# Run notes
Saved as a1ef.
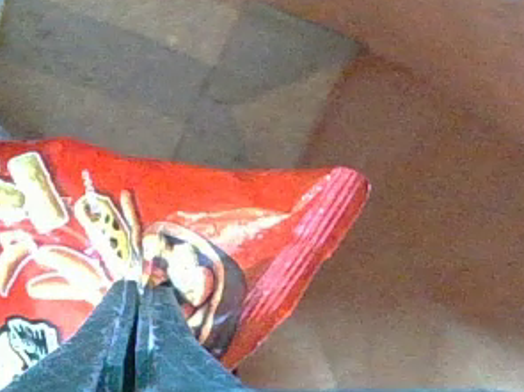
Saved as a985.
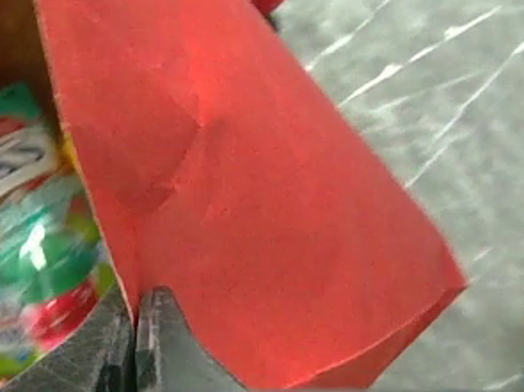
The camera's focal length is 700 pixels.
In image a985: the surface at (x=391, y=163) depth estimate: 488 millimeters
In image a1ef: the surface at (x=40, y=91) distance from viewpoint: 337 millimeters
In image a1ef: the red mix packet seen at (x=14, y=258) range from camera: 158 millimeters
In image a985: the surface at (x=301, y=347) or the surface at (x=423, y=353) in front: the surface at (x=301, y=347)
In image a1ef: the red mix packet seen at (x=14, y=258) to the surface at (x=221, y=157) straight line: 227 millimeters
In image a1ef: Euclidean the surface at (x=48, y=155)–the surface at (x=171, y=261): 42 millimeters
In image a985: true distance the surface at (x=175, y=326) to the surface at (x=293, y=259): 90 millimeters
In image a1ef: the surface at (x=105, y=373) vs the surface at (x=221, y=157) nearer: the surface at (x=105, y=373)
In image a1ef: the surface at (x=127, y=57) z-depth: 339 millimeters
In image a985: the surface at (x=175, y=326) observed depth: 112 millimeters
